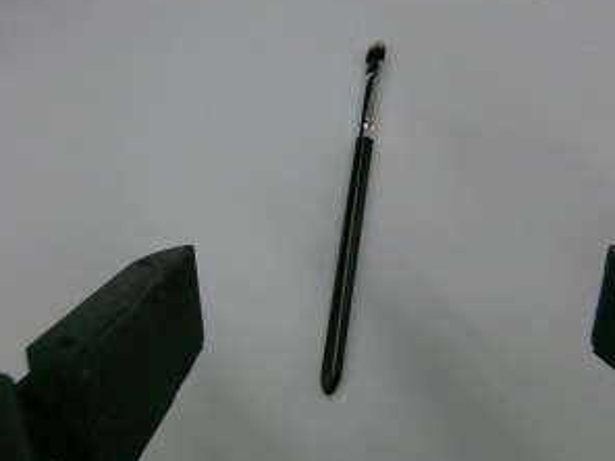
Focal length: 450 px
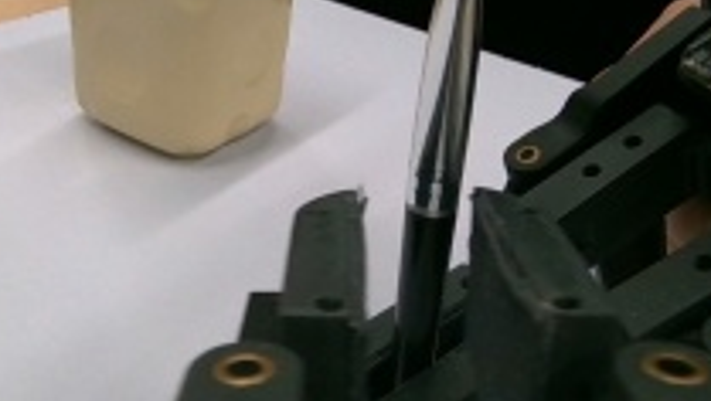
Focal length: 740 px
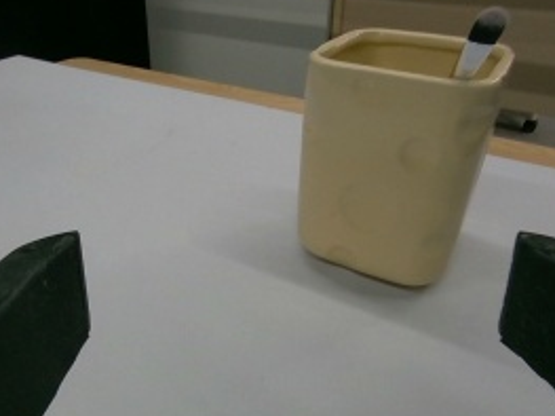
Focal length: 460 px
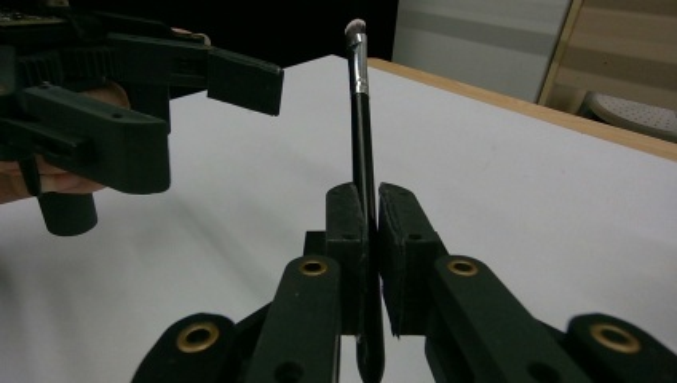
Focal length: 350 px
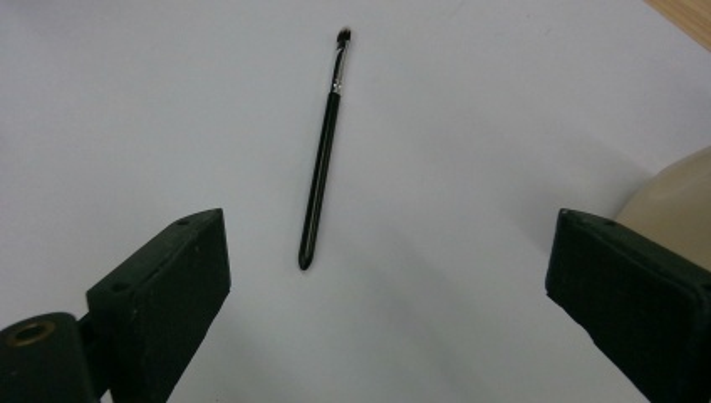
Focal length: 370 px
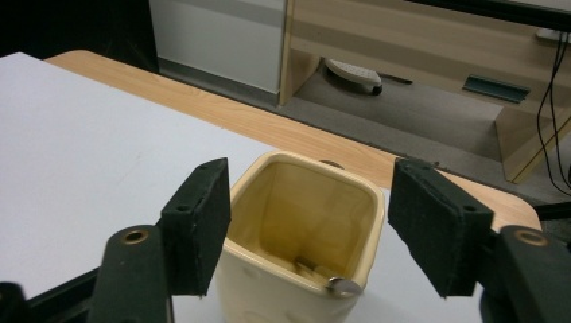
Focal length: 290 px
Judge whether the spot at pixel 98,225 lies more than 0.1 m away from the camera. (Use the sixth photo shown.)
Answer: Yes.
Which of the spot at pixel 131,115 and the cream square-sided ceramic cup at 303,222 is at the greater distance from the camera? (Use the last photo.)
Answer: spot at pixel 131,115
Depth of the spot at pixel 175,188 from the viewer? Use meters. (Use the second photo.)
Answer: 0.320
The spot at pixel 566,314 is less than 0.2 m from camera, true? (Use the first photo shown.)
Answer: Yes.
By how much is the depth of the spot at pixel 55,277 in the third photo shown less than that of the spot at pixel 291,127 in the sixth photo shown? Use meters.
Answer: 0.360
